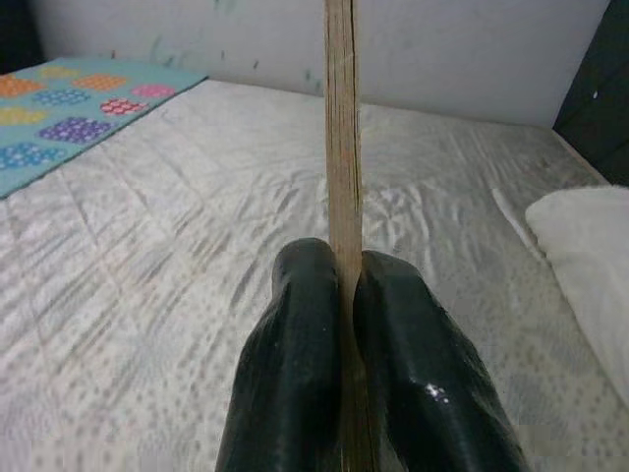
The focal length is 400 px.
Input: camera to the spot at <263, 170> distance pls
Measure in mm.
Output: 866 mm
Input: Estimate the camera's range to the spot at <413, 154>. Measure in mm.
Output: 1033 mm
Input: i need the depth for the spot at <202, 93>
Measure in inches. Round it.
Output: 49 in
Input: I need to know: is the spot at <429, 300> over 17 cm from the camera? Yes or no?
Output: no
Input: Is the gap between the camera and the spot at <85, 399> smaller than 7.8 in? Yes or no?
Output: no
